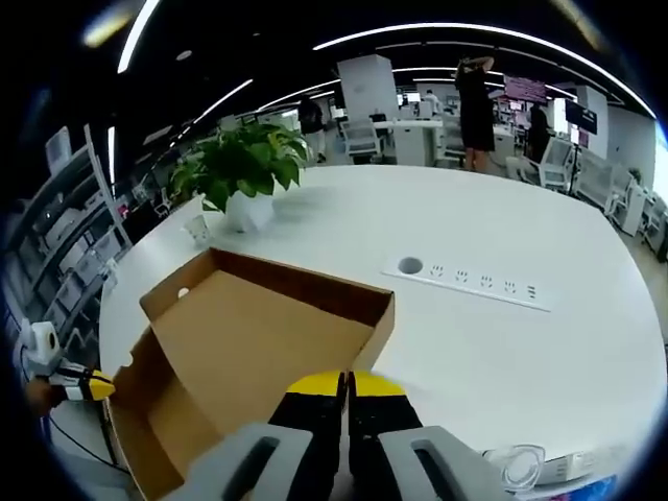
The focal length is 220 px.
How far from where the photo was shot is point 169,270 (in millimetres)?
527

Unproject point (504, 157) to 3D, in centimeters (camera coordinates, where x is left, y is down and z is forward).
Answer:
(-193.1, -133.4, 188.0)

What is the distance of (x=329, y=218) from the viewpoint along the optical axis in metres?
0.54

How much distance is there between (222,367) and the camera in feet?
0.54

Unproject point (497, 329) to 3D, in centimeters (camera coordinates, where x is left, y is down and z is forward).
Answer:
(-20.1, 8.0, 23.1)

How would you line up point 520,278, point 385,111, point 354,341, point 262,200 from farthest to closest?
1. point 385,111
2. point 262,200
3. point 520,278
4. point 354,341

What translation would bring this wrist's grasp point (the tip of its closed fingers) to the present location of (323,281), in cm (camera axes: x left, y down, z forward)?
(3.0, -4.4, 6.9)

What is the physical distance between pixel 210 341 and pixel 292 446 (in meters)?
0.19

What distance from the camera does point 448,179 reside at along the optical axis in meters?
0.64

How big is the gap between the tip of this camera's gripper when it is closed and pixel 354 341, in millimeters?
47

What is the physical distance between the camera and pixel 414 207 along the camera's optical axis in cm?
51.3

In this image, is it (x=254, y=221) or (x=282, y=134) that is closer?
(x=282, y=134)

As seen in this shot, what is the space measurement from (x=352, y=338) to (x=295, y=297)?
3.17 inches

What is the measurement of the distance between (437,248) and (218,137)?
0.52m

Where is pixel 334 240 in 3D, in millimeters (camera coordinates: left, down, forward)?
(19, -57, 456)

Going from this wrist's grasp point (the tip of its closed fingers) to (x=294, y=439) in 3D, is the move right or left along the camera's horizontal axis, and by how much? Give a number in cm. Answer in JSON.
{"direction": "left", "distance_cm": 2.6}

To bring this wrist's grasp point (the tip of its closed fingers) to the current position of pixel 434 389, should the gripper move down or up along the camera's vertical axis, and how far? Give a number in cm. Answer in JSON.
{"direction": "down", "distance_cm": 7.6}

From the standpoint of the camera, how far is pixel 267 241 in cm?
51.2

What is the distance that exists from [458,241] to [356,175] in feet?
1.74

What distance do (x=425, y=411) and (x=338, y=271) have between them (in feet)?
0.85

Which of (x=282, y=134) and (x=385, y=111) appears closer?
(x=282, y=134)

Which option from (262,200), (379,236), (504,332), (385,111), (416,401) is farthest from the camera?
(385,111)

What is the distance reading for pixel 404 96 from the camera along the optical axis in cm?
410.7

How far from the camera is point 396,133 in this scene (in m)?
2.46

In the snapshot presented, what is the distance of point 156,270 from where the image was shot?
558 mm

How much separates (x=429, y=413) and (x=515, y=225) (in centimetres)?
44.0

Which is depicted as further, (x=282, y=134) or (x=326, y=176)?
(x=326, y=176)
